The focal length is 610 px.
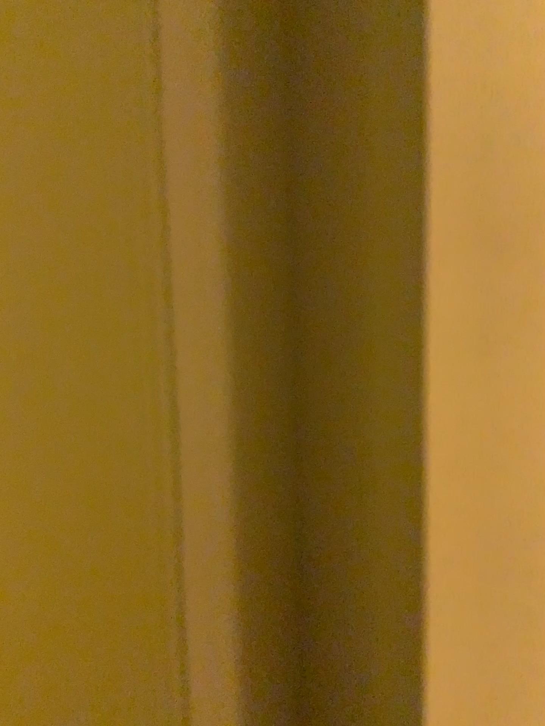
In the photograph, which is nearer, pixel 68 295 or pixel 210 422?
pixel 210 422

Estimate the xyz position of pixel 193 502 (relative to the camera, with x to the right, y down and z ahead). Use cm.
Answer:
(-6, 12, 50)

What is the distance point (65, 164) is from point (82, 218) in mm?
60

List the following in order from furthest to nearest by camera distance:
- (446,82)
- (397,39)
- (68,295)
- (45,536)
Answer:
(45,536) → (68,295) → (446,82) → (397,39)

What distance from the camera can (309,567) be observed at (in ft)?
1.88

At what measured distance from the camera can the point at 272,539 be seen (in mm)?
533

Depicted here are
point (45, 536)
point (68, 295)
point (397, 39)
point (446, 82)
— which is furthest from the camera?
point (45, 536)

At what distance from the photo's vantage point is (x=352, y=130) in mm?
488

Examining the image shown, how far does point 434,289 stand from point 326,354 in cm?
11

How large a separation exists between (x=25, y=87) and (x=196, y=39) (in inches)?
8.6

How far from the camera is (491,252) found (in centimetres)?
60

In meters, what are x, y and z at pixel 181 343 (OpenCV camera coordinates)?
(-0.07, -0.01, 0.47)

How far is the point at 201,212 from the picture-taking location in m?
0.47

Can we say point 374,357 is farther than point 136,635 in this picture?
No

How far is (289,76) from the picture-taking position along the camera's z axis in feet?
1.67

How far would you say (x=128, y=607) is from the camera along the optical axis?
1.84 feet

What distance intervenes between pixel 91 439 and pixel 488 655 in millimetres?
457

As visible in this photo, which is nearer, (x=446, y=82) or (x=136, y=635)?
(x=446, y=82)

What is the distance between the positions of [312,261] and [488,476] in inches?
11.7

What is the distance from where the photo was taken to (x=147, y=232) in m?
0.48

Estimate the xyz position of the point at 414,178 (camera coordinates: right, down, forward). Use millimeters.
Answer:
(109, -135, 468)

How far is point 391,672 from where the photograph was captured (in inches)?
21.1

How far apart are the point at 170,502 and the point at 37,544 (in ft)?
0.79
